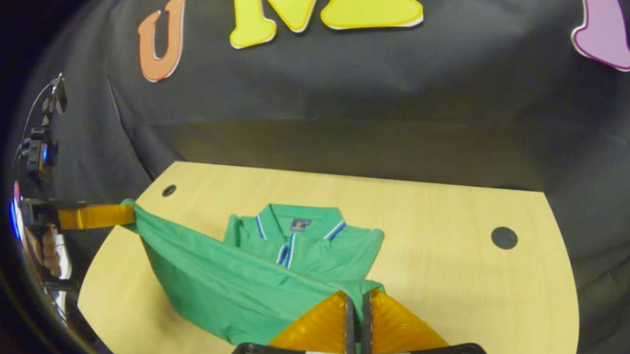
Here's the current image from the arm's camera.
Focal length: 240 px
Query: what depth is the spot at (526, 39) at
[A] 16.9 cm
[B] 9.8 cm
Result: A
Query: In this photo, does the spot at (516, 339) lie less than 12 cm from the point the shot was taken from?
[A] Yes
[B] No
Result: B
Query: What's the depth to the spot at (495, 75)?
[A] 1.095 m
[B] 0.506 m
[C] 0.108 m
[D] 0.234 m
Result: D
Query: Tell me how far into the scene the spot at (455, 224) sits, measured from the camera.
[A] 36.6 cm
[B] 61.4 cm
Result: A
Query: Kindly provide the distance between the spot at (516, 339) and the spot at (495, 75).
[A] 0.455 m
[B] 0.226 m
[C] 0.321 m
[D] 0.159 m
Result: A
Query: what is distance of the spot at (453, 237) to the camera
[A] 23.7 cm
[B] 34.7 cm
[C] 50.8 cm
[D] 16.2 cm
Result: B
